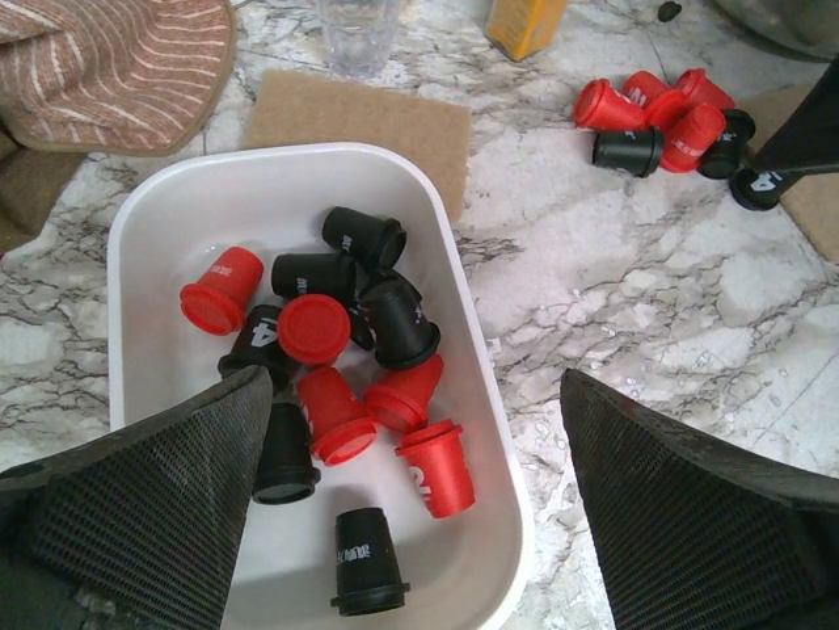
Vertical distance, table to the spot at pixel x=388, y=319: 54 mm
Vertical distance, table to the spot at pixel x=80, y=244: 0 mm
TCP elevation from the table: 142 mm
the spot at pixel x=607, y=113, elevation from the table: 25 mm
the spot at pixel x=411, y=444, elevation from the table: 30 mm
